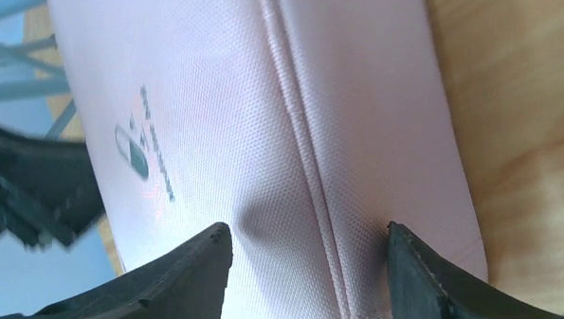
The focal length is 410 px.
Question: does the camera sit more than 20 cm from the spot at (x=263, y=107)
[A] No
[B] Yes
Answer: A

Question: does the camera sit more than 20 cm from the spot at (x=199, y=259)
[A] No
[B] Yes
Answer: A

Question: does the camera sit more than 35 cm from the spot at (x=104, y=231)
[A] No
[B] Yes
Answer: B

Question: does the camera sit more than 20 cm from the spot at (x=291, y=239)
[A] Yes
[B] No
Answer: B

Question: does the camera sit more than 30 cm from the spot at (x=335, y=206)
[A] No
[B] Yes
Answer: A

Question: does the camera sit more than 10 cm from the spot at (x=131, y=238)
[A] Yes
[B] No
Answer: A

